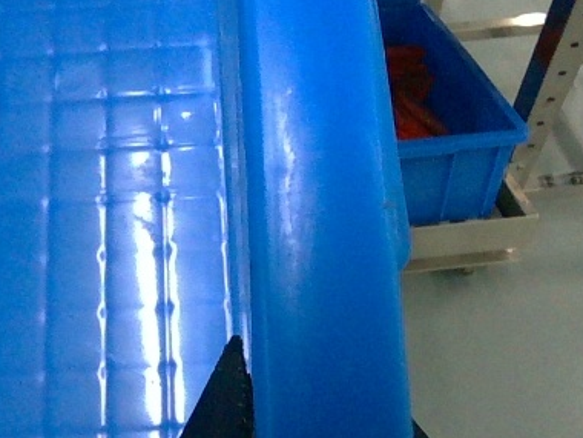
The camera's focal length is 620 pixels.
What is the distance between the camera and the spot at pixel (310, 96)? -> 73 mm
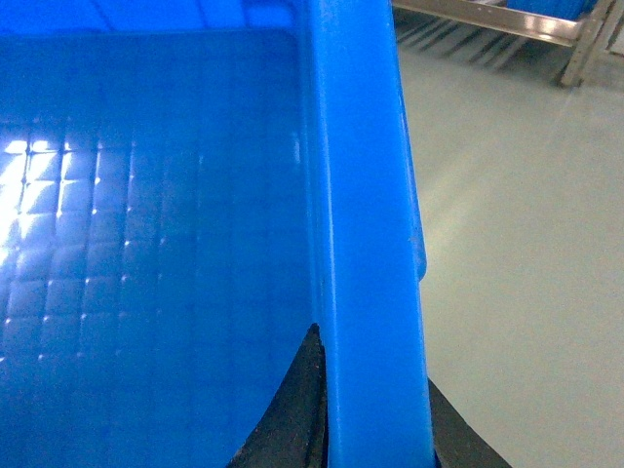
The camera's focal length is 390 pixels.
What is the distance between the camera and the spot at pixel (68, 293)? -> 224 mm
